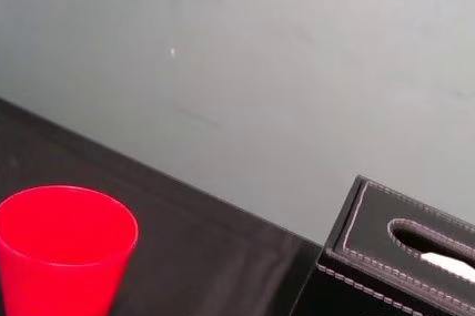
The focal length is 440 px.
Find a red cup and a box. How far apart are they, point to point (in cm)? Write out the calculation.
Red cup: at (66, 275), depth ≈ 18.2 cm
Box: at (445, 312), depth ≈ 21.7 cm
Gap in the image plane ≈ 17.6 cm
Depth gap = 21.7 - 18.2 = 3.5 cm
Distance = √(gap in the image plane² + depth gap²) = √(17.6² + 3.5²) = 17.9 cm
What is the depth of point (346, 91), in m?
0.636
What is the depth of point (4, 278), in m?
0.194
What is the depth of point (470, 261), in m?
0.281
